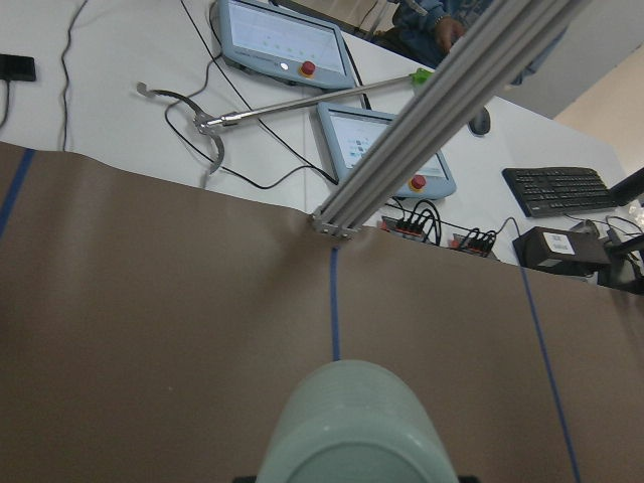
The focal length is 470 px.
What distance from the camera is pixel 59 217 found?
52.1 centimetres

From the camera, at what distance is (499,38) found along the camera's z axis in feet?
1.397

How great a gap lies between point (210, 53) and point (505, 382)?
79.7cm

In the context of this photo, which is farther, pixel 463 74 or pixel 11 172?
pixel 11 172

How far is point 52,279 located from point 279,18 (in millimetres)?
792

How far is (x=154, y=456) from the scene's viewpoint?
449 mm

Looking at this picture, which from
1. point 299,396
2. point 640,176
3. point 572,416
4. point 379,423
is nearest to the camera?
point 379,423

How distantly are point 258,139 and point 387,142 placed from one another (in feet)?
1.291

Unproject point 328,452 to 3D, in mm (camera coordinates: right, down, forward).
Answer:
(2, 56, 126)

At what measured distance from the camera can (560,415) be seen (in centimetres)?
72.1

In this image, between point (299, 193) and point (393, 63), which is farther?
point (393, 63)

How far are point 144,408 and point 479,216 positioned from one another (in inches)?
32.49

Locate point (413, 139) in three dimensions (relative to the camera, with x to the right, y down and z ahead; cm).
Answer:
(10.2, -11.7, 52.6)

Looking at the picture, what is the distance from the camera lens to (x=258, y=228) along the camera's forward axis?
25.00 inches

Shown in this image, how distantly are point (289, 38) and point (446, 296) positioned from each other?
0.656 meters

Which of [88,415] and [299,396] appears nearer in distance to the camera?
[299,396]

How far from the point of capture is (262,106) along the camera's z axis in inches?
35.95

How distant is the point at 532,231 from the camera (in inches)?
40.65

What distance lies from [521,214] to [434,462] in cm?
111.6

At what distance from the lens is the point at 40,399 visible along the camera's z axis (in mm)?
430

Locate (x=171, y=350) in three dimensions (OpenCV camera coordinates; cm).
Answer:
(-16.3, 11.6, 50.5)

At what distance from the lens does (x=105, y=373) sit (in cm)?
46.5

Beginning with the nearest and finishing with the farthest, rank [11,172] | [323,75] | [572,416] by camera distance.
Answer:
[11,172] → [572,416] → [323,75]
